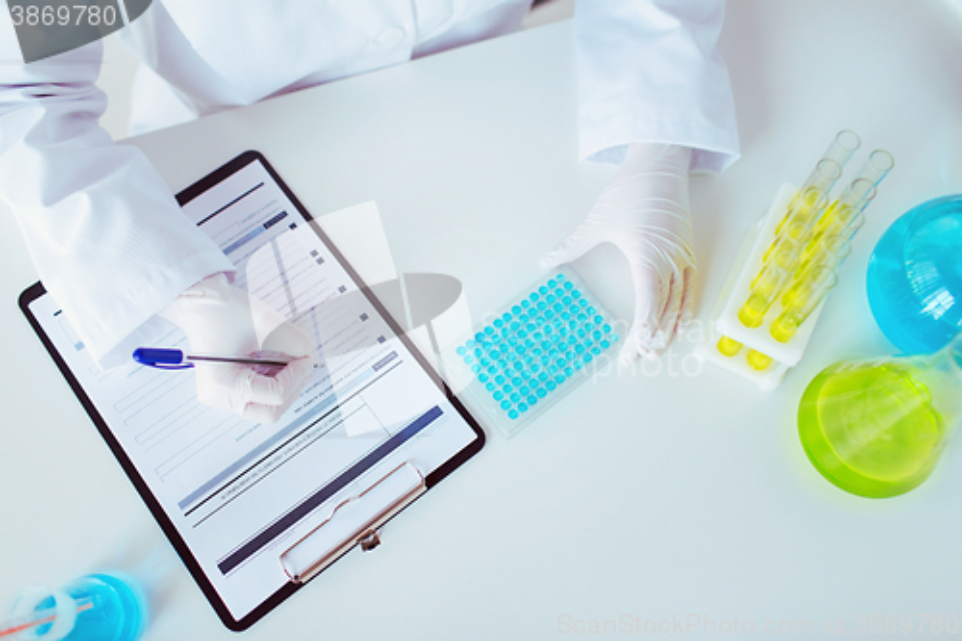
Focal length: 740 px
Let me check the distance from the round laboratory flask at [85, 611] to the white latex glove at [645, 241].

~50.4 cm

What is the real-world size of the metal clip on clipboard at [353, 524] at its longest?

~12.6 cm

depth of the metal clip on clipboard at [353, 524]

~55.6 cm

Estimate how far from the lens the printed form is.

~57.7 cm

